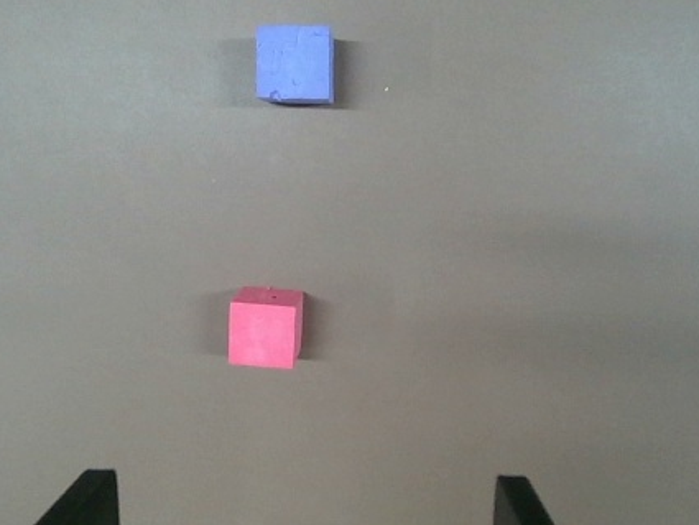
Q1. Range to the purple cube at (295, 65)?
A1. 527 millimetres

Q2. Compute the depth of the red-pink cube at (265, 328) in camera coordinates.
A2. 577 millimetres

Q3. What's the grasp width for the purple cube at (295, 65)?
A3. 67 millimetres

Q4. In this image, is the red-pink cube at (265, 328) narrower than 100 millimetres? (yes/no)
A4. yes

